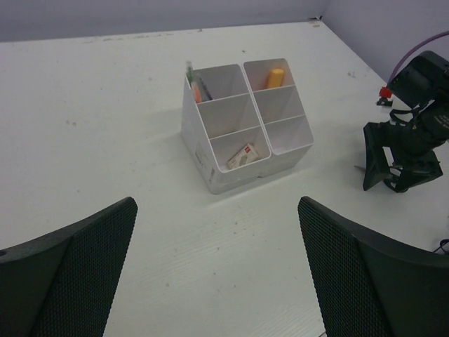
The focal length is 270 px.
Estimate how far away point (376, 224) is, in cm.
48.7
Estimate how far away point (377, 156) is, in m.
0.476
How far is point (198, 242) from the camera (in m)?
0.400
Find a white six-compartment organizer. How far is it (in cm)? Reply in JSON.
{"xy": [245, 112], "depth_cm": 45.5}
